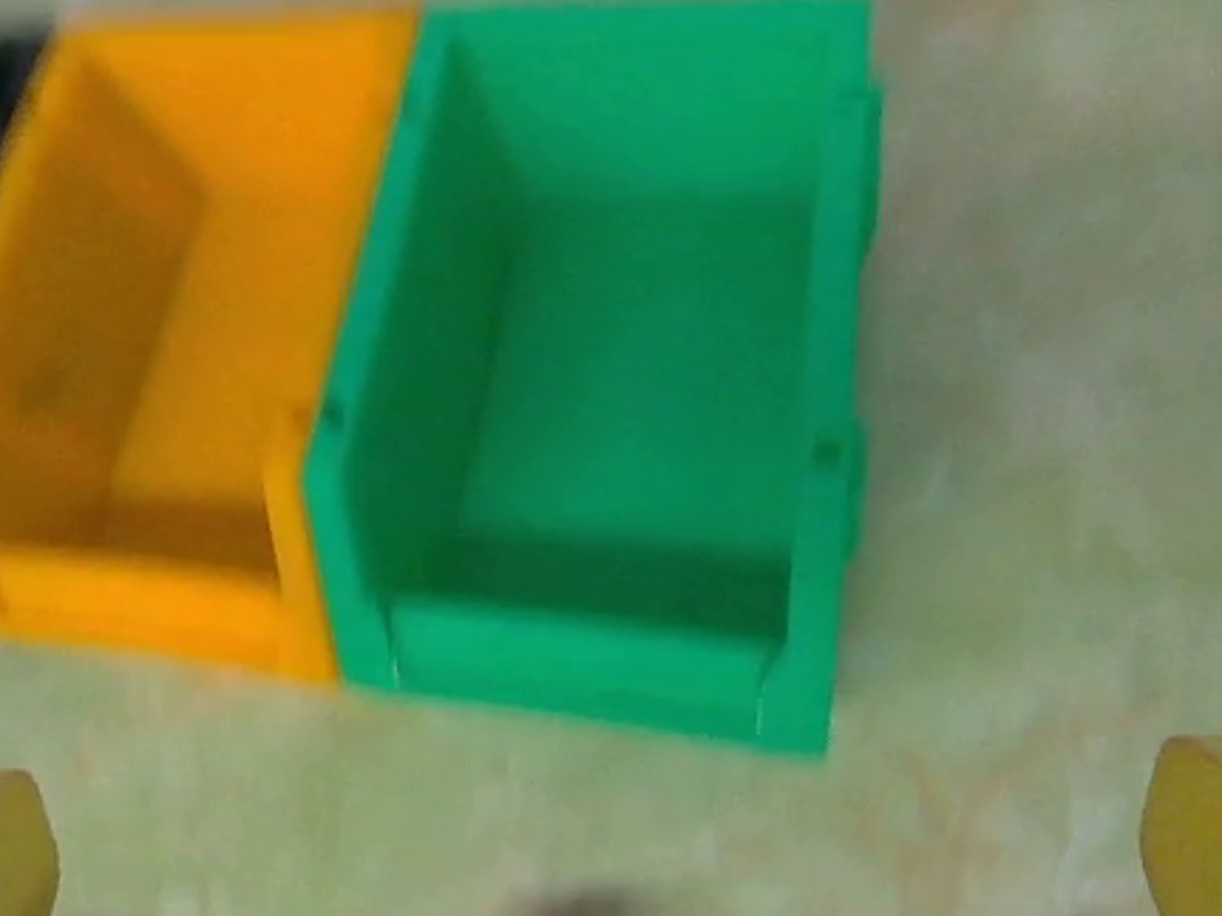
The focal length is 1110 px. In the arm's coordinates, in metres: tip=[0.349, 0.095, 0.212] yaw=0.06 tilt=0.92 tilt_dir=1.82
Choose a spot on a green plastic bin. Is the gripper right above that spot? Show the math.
Green plastic bin: pixel (585, 469)
Where the gripper would land: (791, 880)
Error right in the picture ~ -0.046 m
Error up in the picture ~ 0.110 m
Picture right, in the arm's axes = (cos(yaw), sin(yaw)) = (cos(0.06), sin(0.06)) = (0.998, 0.060)
Picture up, in the arm's axes = (-sin(yaw), cos(yaw)) = (-0.060, 0.998)
Move = error right * picture right + error up * picture up = -0.046 * (0.998, 0.060) + 0.110 * (-0.060, 0.998) = (-0.053, 0.107) m
New position = tip + move = (0.349, 0.095) + (-0.053, 0.107) = (0.296, 0.202) m
Length of the move = sqrt((-0.053)**2 + 0.107**2) = 0.119 m
Lined up (within 0.02 m)? 0.119 >= 0.02, so no
